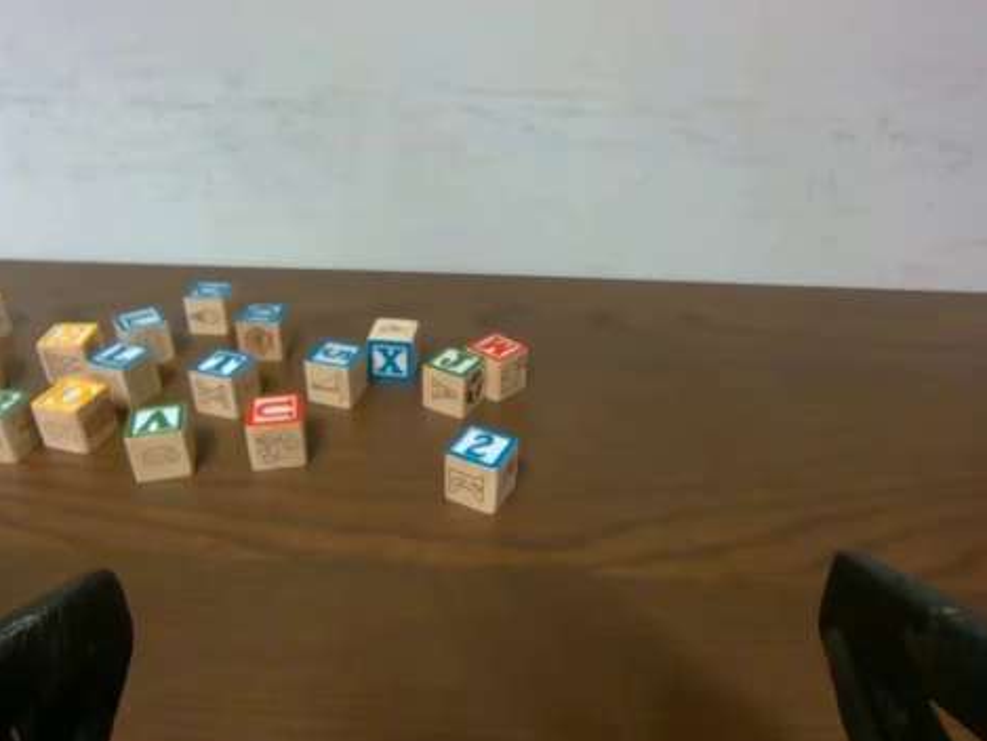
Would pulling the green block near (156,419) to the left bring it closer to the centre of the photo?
no
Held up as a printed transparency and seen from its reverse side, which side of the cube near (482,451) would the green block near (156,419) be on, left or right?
right
